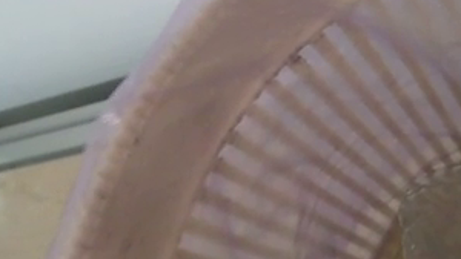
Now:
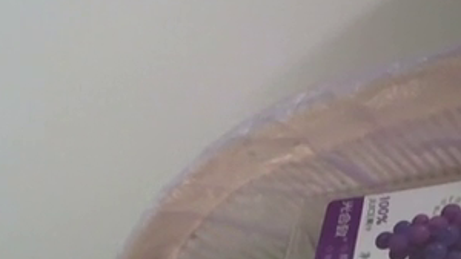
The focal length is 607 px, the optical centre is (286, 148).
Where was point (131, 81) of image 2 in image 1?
out of view
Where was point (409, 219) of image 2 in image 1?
out of view
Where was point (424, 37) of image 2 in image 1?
out of view
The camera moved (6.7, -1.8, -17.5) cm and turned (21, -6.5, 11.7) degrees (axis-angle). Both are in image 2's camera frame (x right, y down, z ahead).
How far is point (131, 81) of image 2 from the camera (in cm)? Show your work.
Same point in image 1: out of view, so can't triangulate
Depth by eye ~ 51.4 cm
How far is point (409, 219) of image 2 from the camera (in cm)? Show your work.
Same point in image 1: out of view, so can't triangulate
Depth by eye ~ 24.5 cm
